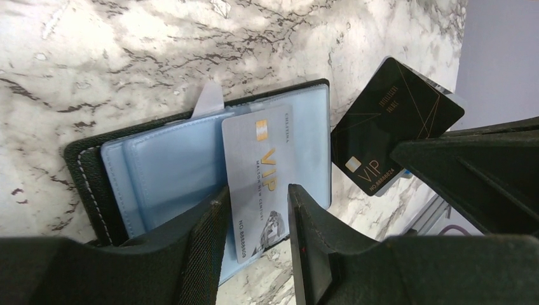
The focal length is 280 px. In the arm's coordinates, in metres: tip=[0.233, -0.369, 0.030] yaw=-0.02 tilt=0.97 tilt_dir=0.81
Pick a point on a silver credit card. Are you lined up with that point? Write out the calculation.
Silver credit card: at (260, 168)
Spot straight below the gripper: (248, 186)
Gap right in the picture: about 0.009 m
Gap up in the picture: about 0.008 m
Picture right, in the arm's axes = (cos(yaw), sin(yaw)) = (cos(-0.02), sin(-0.02)) = (1.000, -0.020)
Picture up, in the arm's axes = (-sin(yaw), cos(yaw)) = (0.020, 1.000)
Move = gap right * picture right + gap up * picture up = 0.009 * (1.000, -0.020) + 0.008 * (0.020, 1.000) = (0.009, 0.008) m
Target = tip + move = (0.233, -0.369) + (0.009, 0.008) = (0.242, -0.361) m
Length of the move = sqrt(0.009^2 + 0.008^2) = 0.012 m
Lined up (within 0.02 m)? 0.012 < 0.02, so yes
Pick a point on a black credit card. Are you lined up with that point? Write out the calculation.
Black credit card: at (394, 121)
Spot straight below the gripper: (248, 186)
Gap right in the picture: about 0.082 m
Gap up in the picture: about 0.035 m
Picture right, in the arm's axes = (cos(yaw), sin(yaw)) = (cos(-0.02), sin(-0.02)) = (1.000, -0.020)
Picture up, in the arm's axes = (-sin(yaw), cos(yaw)) = (0.020, 1.000)
Move = gap right * picture right + gap up * picture up = 0.082 * (1.000, -0.020) + 0.035 * (0.020, 1.000) = (0.083, 0.033) m
Target = tip + move = (0.233, -0.369) + (0.083, 0.033) = (0.316, -0.336) m
Length of the move = sqrt(0.083^2 + 0.033^2) = 0.089 m
Lined up (within 0.02 m)? 0.089 >= 0.02, so no
